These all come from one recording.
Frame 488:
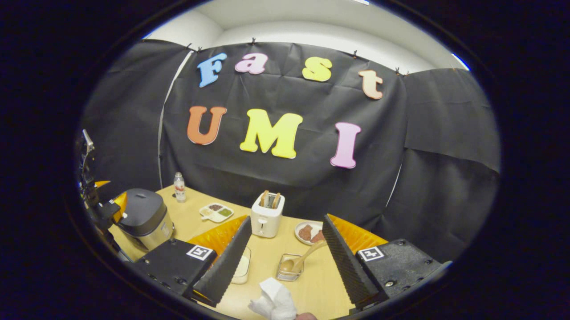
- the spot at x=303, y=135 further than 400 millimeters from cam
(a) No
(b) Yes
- b
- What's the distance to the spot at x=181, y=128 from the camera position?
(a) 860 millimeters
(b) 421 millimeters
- a
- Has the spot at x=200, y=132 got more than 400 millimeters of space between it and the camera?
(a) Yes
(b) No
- a
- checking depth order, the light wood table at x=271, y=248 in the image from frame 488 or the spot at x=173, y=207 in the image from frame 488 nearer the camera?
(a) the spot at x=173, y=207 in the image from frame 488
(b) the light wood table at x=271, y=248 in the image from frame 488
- b
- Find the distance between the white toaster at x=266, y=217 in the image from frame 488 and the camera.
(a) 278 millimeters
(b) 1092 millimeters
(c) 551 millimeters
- c
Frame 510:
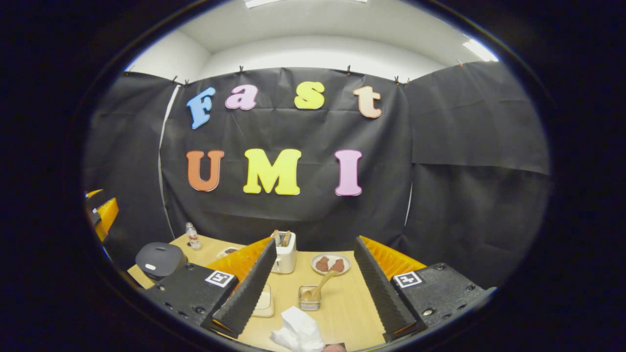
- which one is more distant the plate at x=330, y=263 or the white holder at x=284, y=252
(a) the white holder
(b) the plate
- b
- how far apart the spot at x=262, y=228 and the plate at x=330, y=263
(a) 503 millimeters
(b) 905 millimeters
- a
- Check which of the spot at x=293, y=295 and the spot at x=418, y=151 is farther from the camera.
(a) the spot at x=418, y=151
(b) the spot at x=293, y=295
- a
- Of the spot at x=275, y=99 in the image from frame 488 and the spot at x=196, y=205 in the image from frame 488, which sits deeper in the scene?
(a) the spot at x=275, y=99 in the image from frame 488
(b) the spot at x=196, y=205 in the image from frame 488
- a
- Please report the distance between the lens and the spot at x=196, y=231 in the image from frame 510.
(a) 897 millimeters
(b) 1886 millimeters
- a
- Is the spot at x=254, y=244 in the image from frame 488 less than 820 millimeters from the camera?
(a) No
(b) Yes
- b
